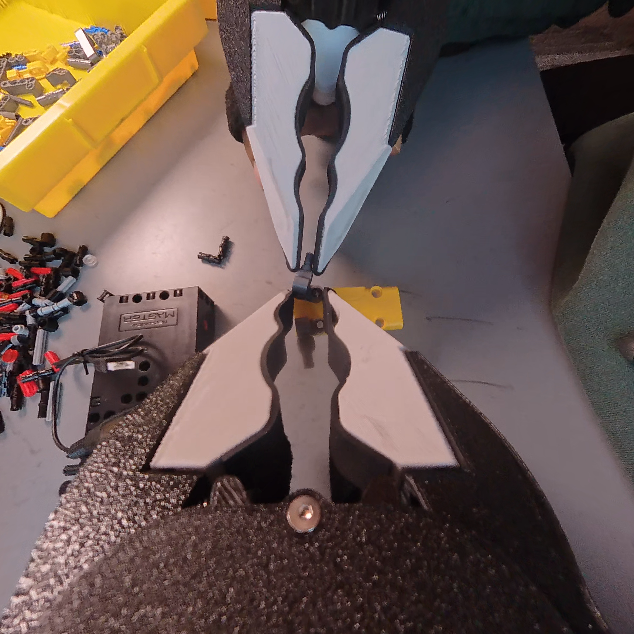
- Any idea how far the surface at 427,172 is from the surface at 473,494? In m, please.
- 0.218 m
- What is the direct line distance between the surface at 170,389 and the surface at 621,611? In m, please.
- 0.210 m
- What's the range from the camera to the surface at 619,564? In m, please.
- 0.133 m
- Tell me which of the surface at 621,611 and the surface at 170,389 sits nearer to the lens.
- the surface at 170,389
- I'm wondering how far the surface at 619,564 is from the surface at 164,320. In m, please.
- 0.251 m
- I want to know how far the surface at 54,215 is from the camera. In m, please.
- 0.228 m
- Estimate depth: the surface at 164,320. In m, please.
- 0.166 m
